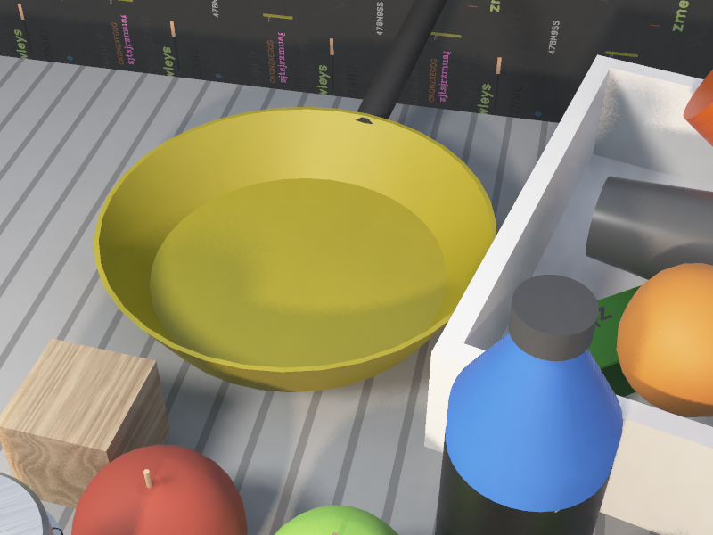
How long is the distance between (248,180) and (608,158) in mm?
256

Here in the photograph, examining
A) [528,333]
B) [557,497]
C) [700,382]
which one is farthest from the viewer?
[700,382]

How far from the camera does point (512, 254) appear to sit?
0.549 meters

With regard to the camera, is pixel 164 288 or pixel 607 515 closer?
pixel 607 515

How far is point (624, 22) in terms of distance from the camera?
90.5 centimetres

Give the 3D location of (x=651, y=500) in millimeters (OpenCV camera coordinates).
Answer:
(143, 113, 493)

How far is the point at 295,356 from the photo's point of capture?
0.587 meters

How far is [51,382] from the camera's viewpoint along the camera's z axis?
19.78 inches

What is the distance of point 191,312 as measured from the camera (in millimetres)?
613

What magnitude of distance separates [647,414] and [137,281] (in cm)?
31.1

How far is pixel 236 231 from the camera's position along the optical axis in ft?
2.188

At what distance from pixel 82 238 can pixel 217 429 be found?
0.616 feet

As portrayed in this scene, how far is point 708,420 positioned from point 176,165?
365 millimetres

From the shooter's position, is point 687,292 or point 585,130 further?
point 585,130

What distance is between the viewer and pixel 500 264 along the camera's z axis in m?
0.540

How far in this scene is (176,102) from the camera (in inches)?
30.78

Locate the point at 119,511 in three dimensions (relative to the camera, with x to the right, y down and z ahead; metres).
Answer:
(-0.101, 0.104, 0.434)
